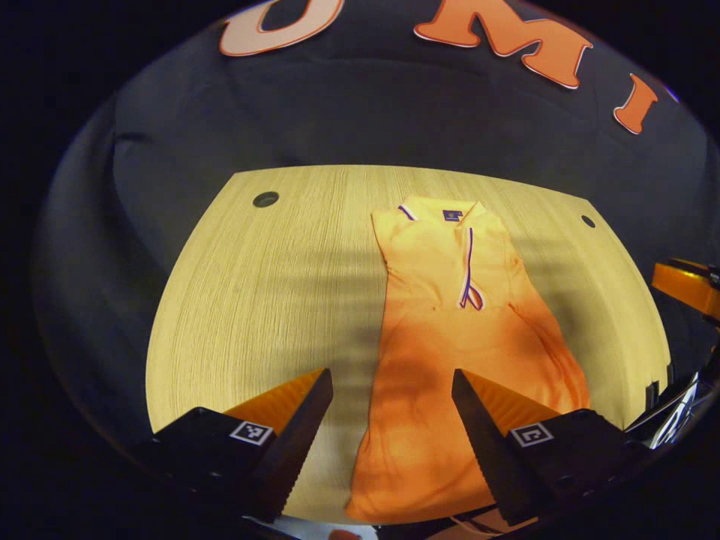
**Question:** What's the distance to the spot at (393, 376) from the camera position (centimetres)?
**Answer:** 25.6 cm

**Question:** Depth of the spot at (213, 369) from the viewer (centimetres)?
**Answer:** 25.8 cm

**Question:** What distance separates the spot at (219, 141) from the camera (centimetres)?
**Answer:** 43.4 cm

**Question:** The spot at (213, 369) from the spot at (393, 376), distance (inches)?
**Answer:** 9.6 in

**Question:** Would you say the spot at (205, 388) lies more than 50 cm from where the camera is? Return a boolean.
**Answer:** false

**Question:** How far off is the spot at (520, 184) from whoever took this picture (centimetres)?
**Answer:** 54.3 cm

